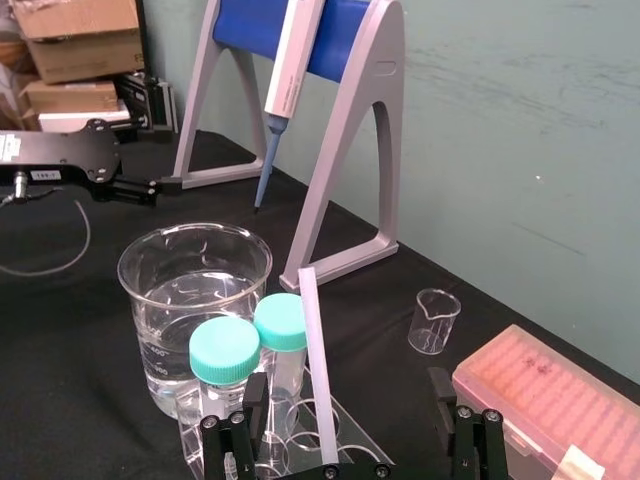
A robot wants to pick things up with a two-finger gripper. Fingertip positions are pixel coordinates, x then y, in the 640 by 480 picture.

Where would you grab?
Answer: [[399, 315], [462, 339]]

